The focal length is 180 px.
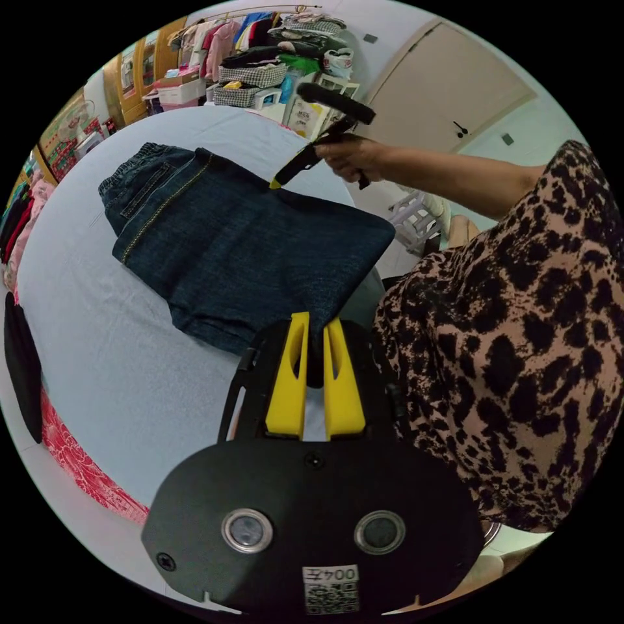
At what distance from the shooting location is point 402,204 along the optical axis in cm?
144.4

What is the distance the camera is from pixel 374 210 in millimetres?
1473

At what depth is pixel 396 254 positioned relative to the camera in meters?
1.530
